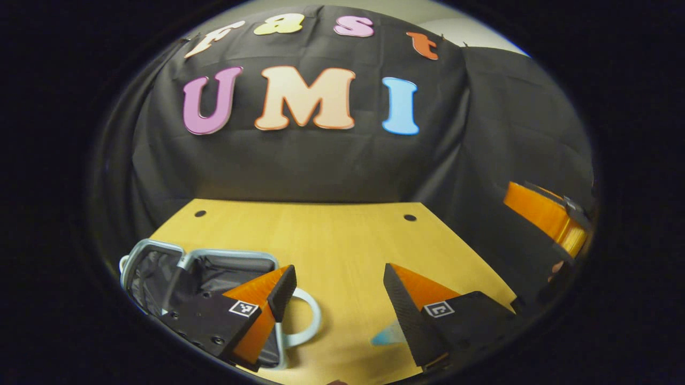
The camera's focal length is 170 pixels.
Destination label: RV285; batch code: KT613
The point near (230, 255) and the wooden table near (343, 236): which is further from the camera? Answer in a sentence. As for the point near (230, 255) and the wooden table near (343, 236), the farther away is the wooden table.
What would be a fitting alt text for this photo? A fisheye view of a gripper over a wooden table, with colorful letters on a black cloth behind it.
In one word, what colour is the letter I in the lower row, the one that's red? Blue
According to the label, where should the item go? The item should go to RV285.
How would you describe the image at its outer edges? Black, with a rounded fisheye border
